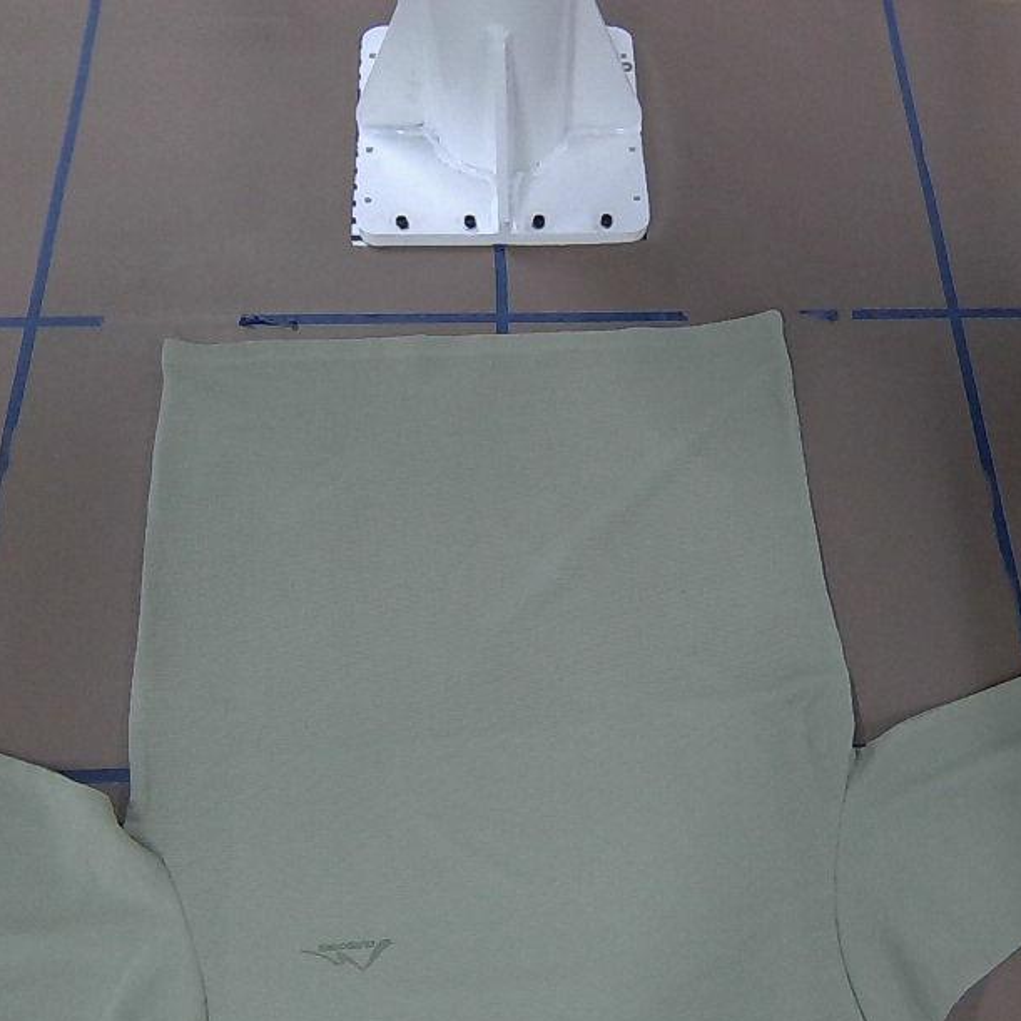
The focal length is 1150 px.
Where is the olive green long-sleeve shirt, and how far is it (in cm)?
(485, 816), 81.0 cm
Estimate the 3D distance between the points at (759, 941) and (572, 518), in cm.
34.8
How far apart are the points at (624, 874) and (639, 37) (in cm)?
82.6
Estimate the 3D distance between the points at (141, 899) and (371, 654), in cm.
23.1
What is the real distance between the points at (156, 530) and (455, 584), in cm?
23.6
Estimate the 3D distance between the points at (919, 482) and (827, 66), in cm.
47.2
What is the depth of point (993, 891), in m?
0.808
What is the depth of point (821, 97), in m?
1.129
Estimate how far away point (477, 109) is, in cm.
97.3
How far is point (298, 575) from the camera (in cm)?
88.5
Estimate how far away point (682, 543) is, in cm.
90.2
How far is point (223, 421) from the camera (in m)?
0.941
